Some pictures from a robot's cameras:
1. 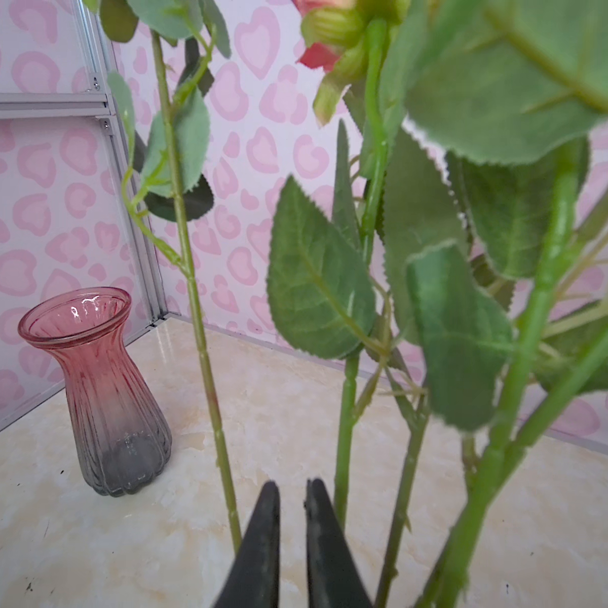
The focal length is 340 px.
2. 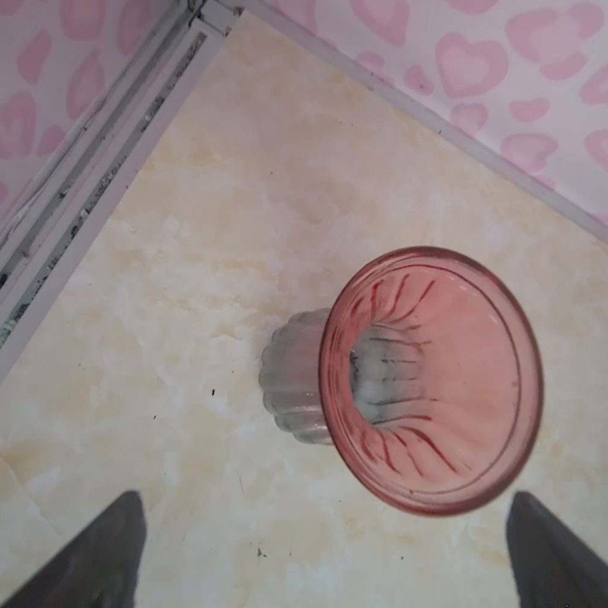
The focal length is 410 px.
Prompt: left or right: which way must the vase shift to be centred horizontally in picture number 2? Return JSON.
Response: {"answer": "left"}

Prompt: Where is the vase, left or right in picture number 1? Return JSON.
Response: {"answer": "left"}

